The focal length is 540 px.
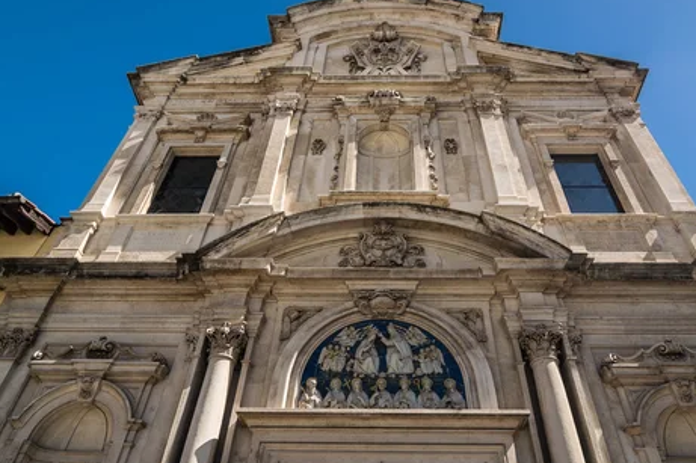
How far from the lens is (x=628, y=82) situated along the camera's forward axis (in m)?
12.5

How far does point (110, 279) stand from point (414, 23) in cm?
1081

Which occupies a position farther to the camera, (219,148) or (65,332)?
(219,148)

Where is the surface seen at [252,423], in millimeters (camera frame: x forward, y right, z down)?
(6952, -1218, 2470)

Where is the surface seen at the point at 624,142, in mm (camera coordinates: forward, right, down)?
(11247, 5929, -1913)

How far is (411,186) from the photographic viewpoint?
10.9 meters

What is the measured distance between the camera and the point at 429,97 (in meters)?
12.5

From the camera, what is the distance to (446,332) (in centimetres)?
792

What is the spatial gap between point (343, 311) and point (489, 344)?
225 centimetres

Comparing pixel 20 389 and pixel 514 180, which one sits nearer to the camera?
pixel 20 389

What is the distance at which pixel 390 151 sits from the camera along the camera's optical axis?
12034mm

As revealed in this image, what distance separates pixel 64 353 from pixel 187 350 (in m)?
1.80

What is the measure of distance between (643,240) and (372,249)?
188 inches

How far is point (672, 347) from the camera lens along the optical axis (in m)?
7.34

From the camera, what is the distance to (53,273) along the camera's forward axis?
8851 millimetres

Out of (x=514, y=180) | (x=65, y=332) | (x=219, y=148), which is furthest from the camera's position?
(x=219, y=148)

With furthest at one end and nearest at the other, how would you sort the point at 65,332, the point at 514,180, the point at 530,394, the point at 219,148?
the point at 219,148 → the point at 514,180 → the point at 65,332 → the point at 530,394

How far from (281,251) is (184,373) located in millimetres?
2459

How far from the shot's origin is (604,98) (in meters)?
12.4

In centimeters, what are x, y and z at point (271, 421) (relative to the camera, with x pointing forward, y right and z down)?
(690, -98, 244)

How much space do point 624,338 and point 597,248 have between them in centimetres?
195

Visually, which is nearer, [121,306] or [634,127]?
[121,306]

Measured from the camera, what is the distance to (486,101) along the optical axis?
12138 mm
